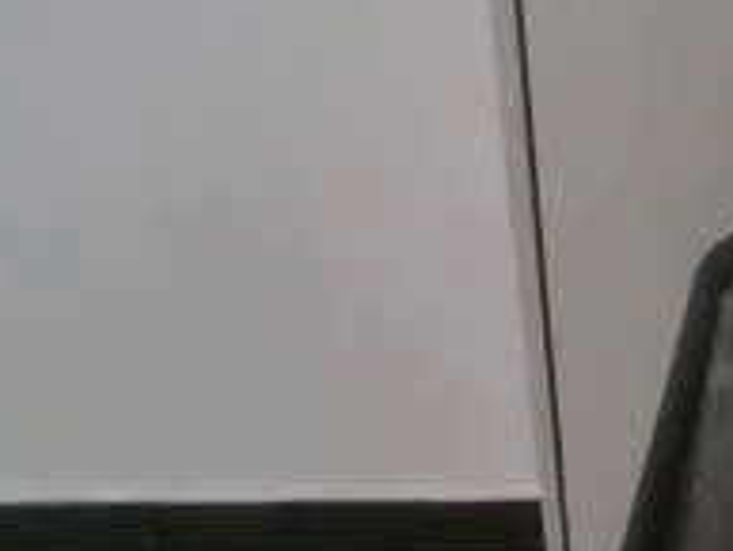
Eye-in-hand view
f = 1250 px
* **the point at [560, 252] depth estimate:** 18.6 inches.
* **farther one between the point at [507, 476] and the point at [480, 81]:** The point at [507, 476].
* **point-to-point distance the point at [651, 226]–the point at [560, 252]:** 1.4 inches.
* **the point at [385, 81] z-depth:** 29.4 inches.
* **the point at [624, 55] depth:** 16.3 inches.
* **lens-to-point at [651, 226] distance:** 18.1 inches.
